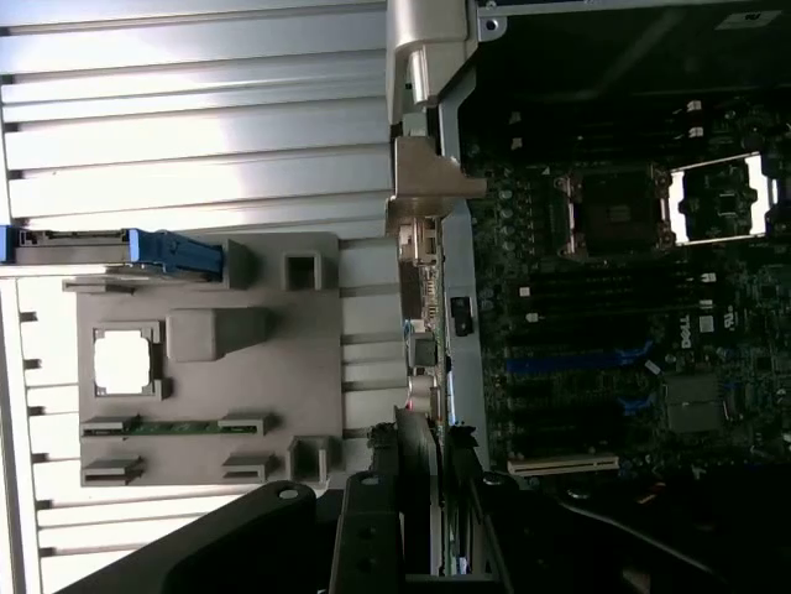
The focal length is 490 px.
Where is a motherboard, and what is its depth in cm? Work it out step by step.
Pixel: (635, 347)
Edge pixels: (624, 124), (637, 475)
Size in pixels = √((637 - 624)² + (475 - 124)²) = 351 px
Physical size ≈ 28.5 cm
Distance from the camera = focal length · physical size / size in pixels = 490 · 28.5 / 351 = 39.8 cm
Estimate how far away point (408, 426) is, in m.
0.151
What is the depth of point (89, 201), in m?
0.409
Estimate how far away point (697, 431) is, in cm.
38.9
